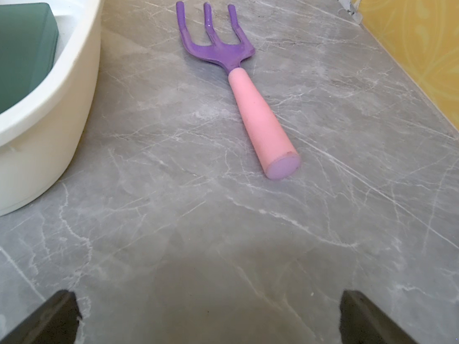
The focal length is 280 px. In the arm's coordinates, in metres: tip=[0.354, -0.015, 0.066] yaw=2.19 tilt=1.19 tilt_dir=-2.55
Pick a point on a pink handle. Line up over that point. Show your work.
Pink handle: at (277, 155)
Spot straight below the gripper: (193, 342)
Offset right in the image ≈ 0.052 m
Offset up in the image ≈ 0.098 m
Image right, in the arm's axes = (cos(yaw), sin(yaw)) = (cos(2.19), sin(2.19)) = (-0.580, 0.814)
Image up, in the arm's axes = (-sin(yaw), cos(yaw)) = (-0.814, -0.580)
Move = offset right * image right + offset up * image up = 0.052 * (-0.580, 0.814) + 0.098 * (-0.814, -0.580) = (-0.110, -0.015) m
New position = tip + move = (0.354, -0.015) + (-0.110, -0.015) = (0.244, -0.030) m
Distance to move = sqrt((-0.110)^2 + (-0.015)^2) = 0.111 m
Lined up already (within 0.02 m)? 0.111 >= 0.02, so no
